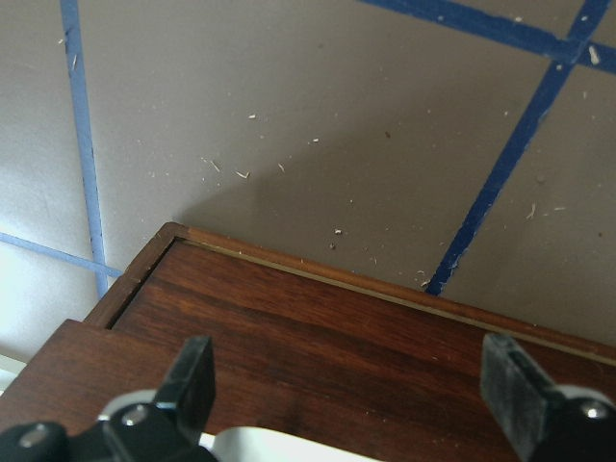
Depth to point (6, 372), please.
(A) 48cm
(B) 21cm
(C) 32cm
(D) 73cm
(A)
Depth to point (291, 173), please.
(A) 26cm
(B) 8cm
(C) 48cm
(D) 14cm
(A)
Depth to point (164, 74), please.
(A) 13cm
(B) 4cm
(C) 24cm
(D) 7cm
(C)
